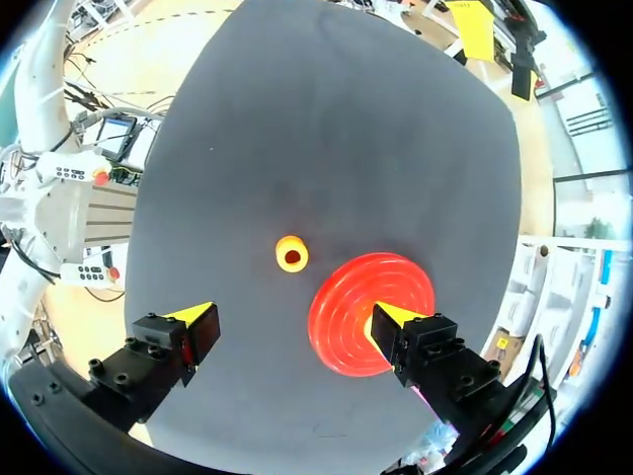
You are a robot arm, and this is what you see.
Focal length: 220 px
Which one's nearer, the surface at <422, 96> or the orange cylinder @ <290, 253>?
the orange cylinder @ <290, 253>

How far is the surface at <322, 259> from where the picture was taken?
0.240 m

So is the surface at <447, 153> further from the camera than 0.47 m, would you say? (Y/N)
N

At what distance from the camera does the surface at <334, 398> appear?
0.256 m

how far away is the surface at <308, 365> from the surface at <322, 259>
0.144 m

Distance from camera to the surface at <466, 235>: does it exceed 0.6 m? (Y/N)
N

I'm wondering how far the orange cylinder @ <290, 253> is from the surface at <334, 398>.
0.245 m

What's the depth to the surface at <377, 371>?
0.238 m

